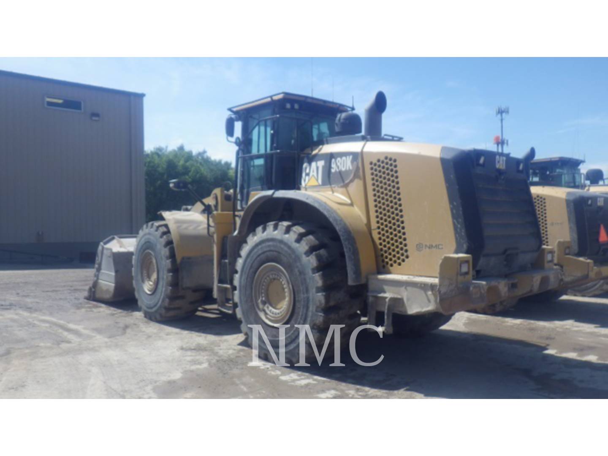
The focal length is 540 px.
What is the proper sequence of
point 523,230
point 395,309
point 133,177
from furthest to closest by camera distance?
point 133,177
point 523,230
point 395,309

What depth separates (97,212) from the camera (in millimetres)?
21578

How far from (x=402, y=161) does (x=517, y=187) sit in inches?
60.3

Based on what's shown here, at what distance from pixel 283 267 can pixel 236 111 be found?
2775 millimetres

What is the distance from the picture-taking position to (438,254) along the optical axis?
15.5ft

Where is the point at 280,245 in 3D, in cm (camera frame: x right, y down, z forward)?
(-23, 18, 539)

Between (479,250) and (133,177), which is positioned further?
(133,177)

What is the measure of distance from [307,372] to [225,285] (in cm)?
167

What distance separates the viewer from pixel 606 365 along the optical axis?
5.64m

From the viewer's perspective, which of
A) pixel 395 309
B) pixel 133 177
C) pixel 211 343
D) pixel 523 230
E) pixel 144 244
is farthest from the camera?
pixel 133 177

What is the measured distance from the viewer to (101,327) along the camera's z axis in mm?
7605

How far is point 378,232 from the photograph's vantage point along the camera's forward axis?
16.8 feet

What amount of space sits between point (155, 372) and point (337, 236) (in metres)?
2.26

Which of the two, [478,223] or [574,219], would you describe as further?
[574,219]

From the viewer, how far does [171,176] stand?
40344 mm

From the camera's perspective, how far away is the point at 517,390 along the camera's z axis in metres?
4.79

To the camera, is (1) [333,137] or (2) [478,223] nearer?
(2) [478,223]

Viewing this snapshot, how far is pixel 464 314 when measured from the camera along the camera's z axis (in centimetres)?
869

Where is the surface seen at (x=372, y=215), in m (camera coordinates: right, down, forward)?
(0.66, -0.12, 5.20)

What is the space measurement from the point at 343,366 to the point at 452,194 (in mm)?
2090

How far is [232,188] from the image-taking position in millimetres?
7625

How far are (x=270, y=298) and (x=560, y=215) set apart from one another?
5.51 metres

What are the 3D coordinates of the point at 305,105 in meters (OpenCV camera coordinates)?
(0.02, -1.54, 6.75)
